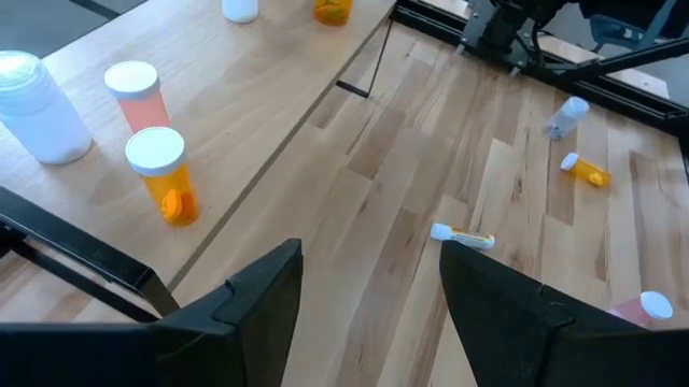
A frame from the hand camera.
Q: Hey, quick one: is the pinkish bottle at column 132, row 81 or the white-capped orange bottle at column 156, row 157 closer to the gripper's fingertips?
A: white-capped orange bottle
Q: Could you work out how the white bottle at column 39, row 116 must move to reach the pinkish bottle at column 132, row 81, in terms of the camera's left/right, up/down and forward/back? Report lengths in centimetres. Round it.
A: 5 right; 2 up; 0 back
